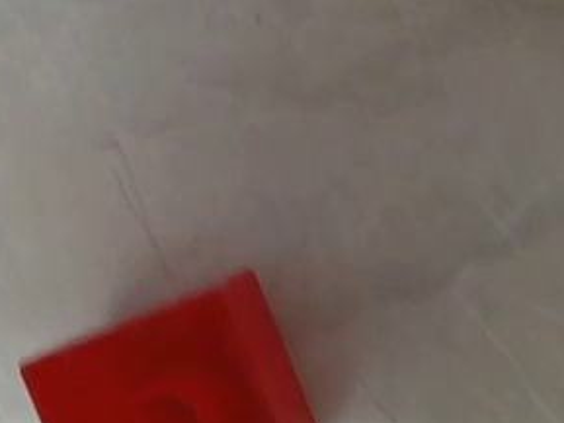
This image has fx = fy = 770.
[request] depth from camera for the single red brick @ column 176, row 418
Use centimeters. Reply in plain English.
[reply] About 10.1 cm from the camera.
[request] Which is at less depth: pixel column 178, row 355 or pixel column 55, row 36? Reply in plain English.
[reply] Pretty sure it's pixel column 178, row 355.
[request] What distance separates pixel column 194, row 273 from the camera (centimeters)? Reply in plain English.
[reply] 12.2 cm or so.
[request] The single red brick @ column 176, row 418 to pixel column 475, row 207, how far (centimeters)? Reply in plain English.
[reply] About 5.2 cm apart.
